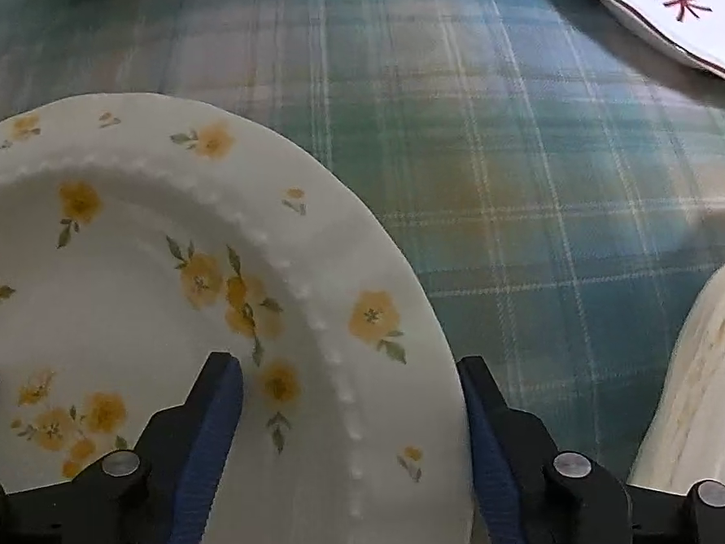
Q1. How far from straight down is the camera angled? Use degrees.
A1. 19

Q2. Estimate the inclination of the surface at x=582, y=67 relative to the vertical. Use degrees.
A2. 90

